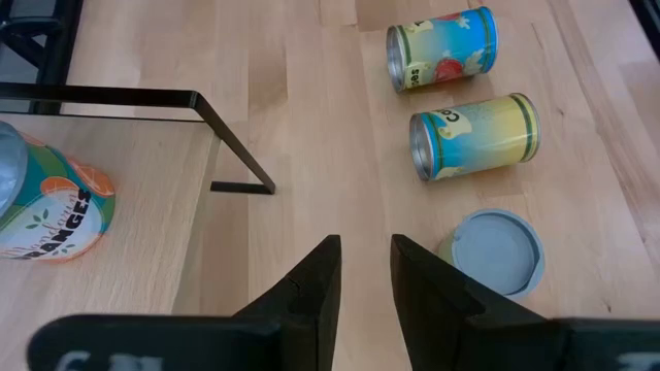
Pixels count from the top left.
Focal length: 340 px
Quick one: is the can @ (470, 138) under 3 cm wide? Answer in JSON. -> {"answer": false}
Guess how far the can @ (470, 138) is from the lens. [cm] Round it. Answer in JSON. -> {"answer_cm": 29}
